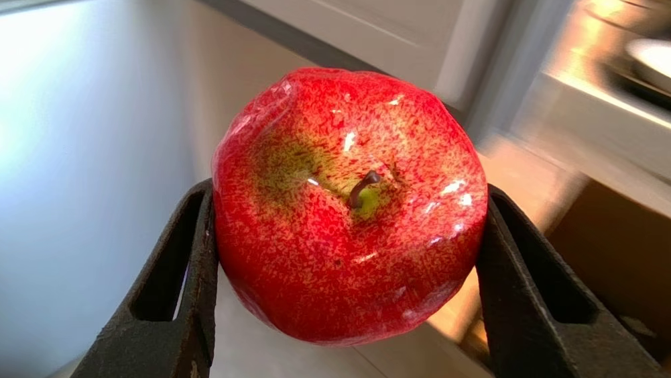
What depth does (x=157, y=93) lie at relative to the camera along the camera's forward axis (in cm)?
76.5

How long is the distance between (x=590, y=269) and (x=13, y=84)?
4.381 ft

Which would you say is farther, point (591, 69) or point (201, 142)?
point (201, 142)

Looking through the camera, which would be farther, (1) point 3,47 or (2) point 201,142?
(2) point 201,142

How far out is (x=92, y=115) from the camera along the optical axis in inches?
27.12

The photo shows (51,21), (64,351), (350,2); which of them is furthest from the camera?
(64,351)

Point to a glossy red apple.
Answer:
(342,211)

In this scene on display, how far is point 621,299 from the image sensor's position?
1.183 metres

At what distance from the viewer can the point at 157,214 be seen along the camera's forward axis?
91.7 cm

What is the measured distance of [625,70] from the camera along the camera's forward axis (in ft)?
1.430

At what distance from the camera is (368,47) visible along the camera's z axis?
0.426 metres

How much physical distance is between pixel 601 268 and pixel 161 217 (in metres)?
1.126

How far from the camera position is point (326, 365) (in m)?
1.045

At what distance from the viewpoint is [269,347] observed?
1052 millimetres

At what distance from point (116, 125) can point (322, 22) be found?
47.1cm

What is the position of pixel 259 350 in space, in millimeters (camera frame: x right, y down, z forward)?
(-190, 400, 1045)

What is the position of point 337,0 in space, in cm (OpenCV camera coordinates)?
(0.1, -18.0, 42.1)

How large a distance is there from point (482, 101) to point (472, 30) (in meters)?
0.060
